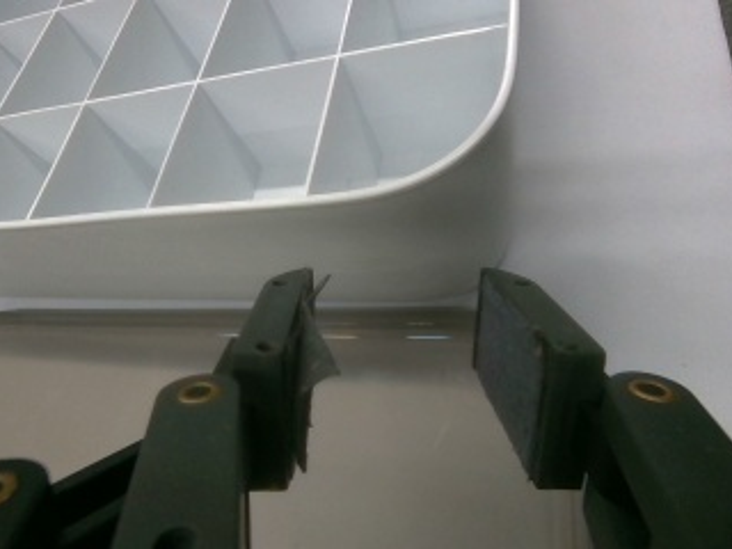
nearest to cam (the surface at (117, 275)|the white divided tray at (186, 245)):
The white divided tray at (186, 245).
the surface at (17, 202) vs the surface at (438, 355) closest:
The surface at (438, 355).
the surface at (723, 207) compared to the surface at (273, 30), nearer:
The surface at (723, 207).
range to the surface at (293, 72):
18 centimetres.
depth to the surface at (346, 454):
16 centimetres.
